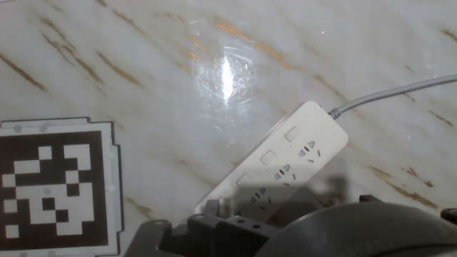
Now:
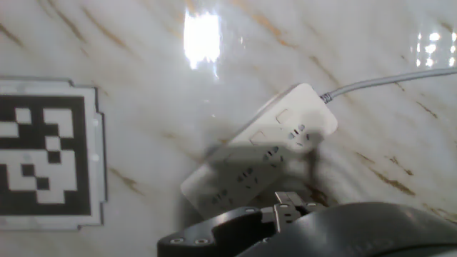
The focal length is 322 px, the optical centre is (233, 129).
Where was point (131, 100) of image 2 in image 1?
[144, 130]
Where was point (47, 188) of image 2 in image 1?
[66, 220]
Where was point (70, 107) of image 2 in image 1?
[88, 142]
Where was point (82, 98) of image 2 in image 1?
[99, 132]
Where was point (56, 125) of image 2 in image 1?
[75, 159]
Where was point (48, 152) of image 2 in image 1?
[68, 185]
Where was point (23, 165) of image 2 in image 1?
[44, 199]
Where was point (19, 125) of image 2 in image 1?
[41, 162]
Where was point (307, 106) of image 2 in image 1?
[315, 123]
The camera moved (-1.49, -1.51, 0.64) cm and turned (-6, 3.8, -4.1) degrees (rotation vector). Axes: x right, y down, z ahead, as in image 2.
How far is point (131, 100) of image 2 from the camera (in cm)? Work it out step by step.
Same point in image 1: (144, 130)
Lens distortion: small
Corrected for the turn = (144, 130) rotated by (6, -3.8, 4.1) degrees = (121, 89)
Disparity in y = 89 - 100 = -11 px
Pixels from centre = 89 - 129 = -40 px
Depth = (focal length * move down - pixels from centre * move ahead) / disparity = (322 * (-1.51) - (-40) * 0.64) / (-11) = (-486.22 - (-25.6)) / (-11) = -460.62 / (-11) = 41.9 cm
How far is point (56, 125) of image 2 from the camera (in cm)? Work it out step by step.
Same point in image 1: (75, 159)
Lens distortion: small
Corrected for the turn = (75, 159) rotated by (6, -3.8, 4.1) degrees = (47, 113)
Disparity in y = 113 - 125 = -12 px
Pixels from centre = 113 - 129 = -16 px
Depth = (focal length * move down - pixels from centre * move ahead) / disparity = (322 * (-1.51) - (-16) * 0.64) / (-12) = (-486.22 - (-10.24)) / (-12) = -475.98 / (-12) = 39.7 cm
